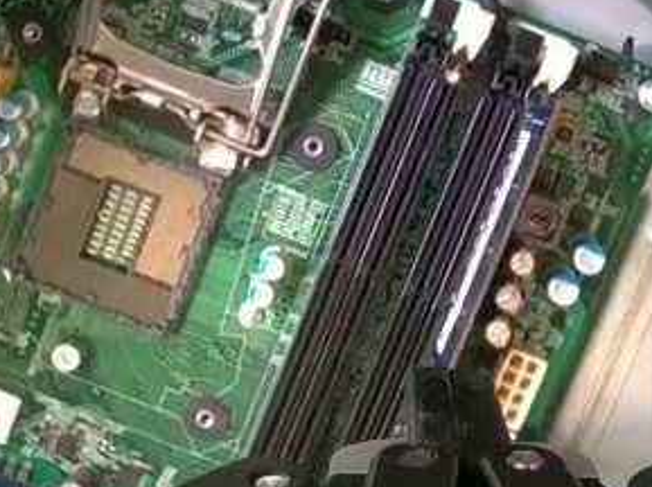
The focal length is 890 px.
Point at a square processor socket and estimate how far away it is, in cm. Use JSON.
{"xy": [122, 224], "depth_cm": 22.3}
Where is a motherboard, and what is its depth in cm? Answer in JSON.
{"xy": [86, 186], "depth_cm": 22.1}
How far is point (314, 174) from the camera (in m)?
0.223
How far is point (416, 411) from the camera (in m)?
0.148
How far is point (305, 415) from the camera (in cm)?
22.1
